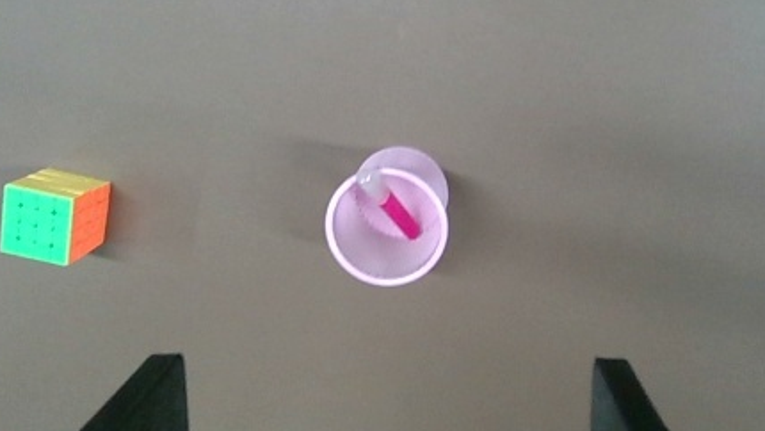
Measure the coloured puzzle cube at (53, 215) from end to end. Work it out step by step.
Physical size ≈ 8.1 cm
Opposite edges: (47, 261), (60, 171)
Apparent size = √((60 - 47)² + (261 - 171)²) = 91 px
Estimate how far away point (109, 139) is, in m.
0.609
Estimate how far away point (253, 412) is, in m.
0.647
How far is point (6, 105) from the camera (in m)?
0.609
